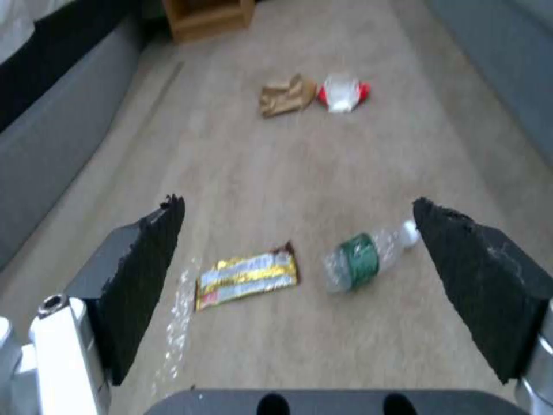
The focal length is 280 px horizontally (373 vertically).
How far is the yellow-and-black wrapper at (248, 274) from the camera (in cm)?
54.6
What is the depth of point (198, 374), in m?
0.458
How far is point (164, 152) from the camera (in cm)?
87.4
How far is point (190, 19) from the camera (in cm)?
143.5
